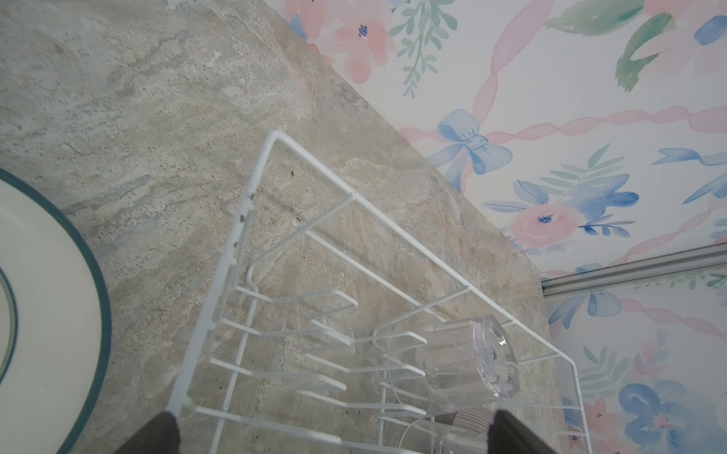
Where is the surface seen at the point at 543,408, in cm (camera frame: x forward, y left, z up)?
(59.3, -32.1, -30.8)

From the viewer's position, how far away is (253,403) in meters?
0.225

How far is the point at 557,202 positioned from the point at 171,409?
685mm

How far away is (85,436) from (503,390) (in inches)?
11.32

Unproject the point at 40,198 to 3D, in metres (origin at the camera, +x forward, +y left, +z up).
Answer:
(0.154, 0.170, 0.014)

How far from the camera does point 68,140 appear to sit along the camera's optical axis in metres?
0.191

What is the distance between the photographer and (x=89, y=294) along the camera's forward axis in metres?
0.157

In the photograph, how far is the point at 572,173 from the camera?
57.3cm

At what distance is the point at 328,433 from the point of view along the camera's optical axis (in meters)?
0.262

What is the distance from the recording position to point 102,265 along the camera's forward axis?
184mm

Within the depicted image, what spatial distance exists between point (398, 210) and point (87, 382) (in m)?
0.368

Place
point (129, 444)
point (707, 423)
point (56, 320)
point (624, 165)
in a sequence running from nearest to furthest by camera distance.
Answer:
point (129, 444) < point (56, 320) < point (624, 165) < point (707, 423)

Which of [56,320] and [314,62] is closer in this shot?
[56,320]

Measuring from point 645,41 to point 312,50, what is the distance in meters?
0.386

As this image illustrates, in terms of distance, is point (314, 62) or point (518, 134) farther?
point (518, 134)

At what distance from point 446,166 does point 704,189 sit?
16.28 inches

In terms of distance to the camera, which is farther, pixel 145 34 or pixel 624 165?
pixel 624 165

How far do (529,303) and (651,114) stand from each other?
14.72 inches

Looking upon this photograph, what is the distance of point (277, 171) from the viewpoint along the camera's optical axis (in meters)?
0.310

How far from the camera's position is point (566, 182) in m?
0.593

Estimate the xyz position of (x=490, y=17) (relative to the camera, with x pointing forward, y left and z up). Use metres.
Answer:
(0.394, -0.142, 0.223)

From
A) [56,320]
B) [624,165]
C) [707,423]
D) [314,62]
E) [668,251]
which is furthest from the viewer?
[668,251]

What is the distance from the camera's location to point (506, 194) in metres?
0.624
